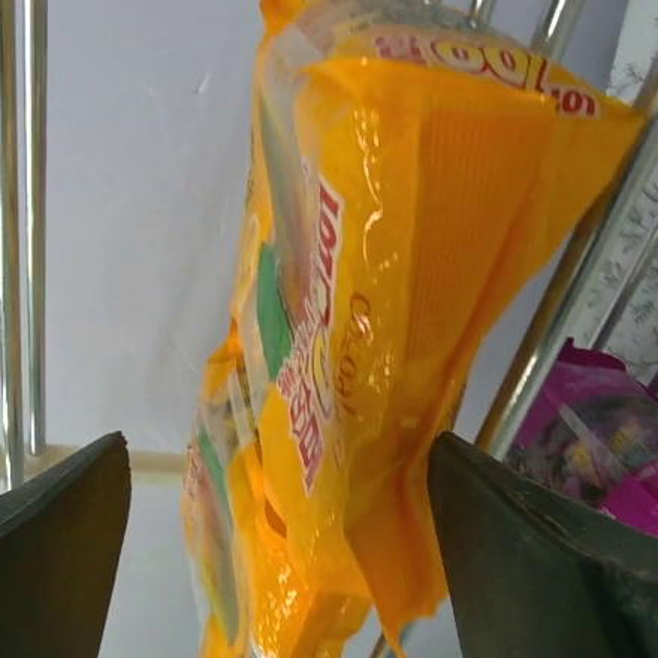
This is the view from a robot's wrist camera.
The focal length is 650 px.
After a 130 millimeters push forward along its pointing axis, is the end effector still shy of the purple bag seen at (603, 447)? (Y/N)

N

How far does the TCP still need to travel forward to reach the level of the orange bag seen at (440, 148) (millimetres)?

Something like 10 millimeters.

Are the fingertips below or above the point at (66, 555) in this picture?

In the picture, the fingertips are above the point at (66, 555).

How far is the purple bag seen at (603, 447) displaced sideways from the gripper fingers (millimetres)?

About 141 millimeters right.

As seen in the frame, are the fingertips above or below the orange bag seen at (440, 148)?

The fingertips appear below the orange bag seen at (440, 148) in the frame.

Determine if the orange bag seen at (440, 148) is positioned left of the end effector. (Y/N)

N

